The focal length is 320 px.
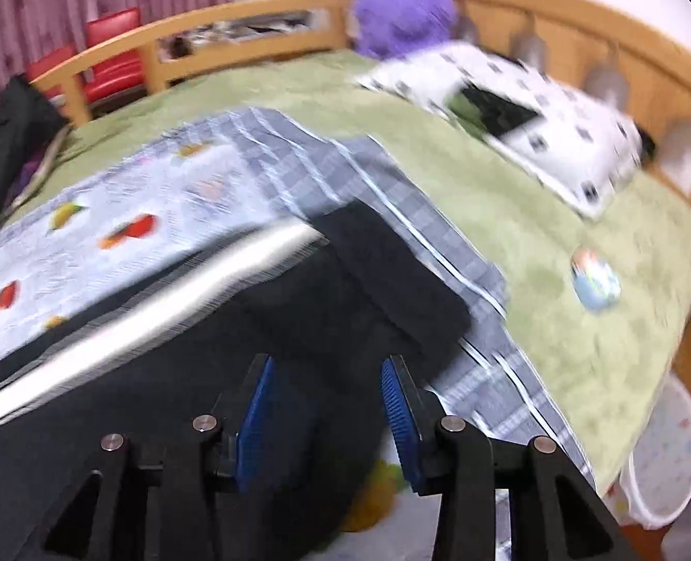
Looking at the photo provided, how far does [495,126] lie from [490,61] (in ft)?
1.277

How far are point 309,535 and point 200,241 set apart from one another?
0.290 metres

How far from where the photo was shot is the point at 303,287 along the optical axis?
21.3 centimetres

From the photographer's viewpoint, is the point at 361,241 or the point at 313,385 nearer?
the point at 313,385

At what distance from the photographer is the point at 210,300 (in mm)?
228

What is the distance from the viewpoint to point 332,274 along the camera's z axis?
21.3 cm

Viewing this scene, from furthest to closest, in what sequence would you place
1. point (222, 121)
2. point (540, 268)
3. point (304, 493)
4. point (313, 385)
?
1. point (222, 121)
2. point (540, 268)
3. point (313, 385)
4. point (304, 493)

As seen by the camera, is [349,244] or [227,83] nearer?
[349,244]

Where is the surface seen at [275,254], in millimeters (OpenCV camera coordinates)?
(-51, -19, 231)

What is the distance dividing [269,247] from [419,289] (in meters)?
0.114

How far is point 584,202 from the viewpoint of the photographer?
1.184ft

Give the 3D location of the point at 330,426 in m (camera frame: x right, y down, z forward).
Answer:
(-0.008, 0.086, 0.173)

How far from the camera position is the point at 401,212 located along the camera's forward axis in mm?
315

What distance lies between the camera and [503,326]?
0.246m

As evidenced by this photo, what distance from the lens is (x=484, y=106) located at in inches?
19.25

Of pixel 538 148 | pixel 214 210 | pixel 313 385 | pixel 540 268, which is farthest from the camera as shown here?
pixel 538 148

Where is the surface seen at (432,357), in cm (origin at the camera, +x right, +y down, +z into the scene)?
(5.3, 4.6, 18.5)

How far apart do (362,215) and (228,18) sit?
0.945 meters

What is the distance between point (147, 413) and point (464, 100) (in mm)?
672

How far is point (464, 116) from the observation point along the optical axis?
51.7cm

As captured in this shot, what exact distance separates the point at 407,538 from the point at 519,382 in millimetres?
141

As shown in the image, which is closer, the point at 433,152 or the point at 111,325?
the point at 111,325

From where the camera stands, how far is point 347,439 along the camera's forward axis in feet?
0.556
